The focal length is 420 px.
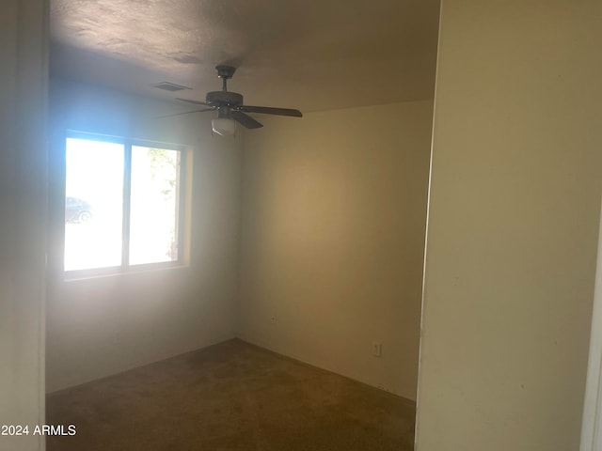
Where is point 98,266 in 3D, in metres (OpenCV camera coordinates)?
(-1.85, 0.37, 3.83)

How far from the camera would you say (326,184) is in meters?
4.19

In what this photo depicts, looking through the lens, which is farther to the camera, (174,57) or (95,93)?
(95,93)

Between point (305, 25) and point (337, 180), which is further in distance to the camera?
point (337, 180)

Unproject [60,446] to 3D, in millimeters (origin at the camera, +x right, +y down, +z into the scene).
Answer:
(-1594, 1469, 2775)

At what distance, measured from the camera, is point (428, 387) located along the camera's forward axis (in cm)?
95

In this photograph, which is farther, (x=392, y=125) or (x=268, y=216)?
(x=268, y=216)

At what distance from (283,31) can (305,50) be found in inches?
11.8

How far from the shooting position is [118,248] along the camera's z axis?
157 inches

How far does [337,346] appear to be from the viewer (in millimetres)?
4152

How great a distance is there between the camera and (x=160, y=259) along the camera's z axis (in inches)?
173

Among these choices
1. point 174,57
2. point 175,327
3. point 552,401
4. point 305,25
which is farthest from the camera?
point 175,327

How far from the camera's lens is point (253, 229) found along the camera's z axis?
16.0 feet

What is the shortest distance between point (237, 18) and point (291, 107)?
2037mm

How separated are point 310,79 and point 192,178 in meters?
1.94

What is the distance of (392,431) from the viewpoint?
315 cm

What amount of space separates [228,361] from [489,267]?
390 centimetres

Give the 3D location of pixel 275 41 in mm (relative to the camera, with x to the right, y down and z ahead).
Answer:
(-143, -1013, 2307)

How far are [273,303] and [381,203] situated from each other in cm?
173

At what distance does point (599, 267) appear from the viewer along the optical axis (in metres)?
0.73

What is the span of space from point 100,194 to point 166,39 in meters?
1.97

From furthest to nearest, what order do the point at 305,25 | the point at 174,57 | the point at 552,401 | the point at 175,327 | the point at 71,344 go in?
the point at 175,327, the point at 71,344, the point at 174,57, the point at 305,25, the point at 552,401

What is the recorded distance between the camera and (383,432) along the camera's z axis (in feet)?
10.3
